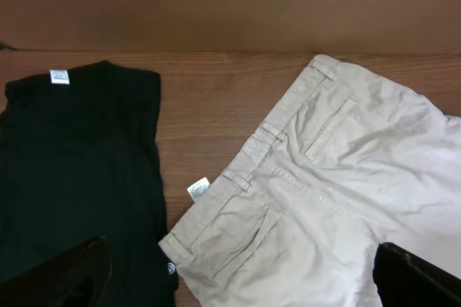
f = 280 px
How far must I push the gripper forward so the fingertips line up with the black garment seen at (69, 190)? Answer in mm. Use a full sentence.
Projected onto the approach axis, the distance from the fingertips to the black garment seen at (69, 190) comes to 292 millimetres.

Estimate the straight-line distance from the gripper tips to the stitched pocket seen at (333, 123). Answer in mm. Use a full sentence.
Distance from the claw tips to the stitched pocket seen at (333, 123) is estimated at 435 millimetres.

Is the shorts seen at (359, 171) found on the right side of the jaws from the camera's view?
Yes

In this wrist-cam shot, is the black garment seen at (69, 190) on the left or the right side of the fingers? Use a full sentence.
To center on the black garment seen at (69, 190), the arm must translate left.

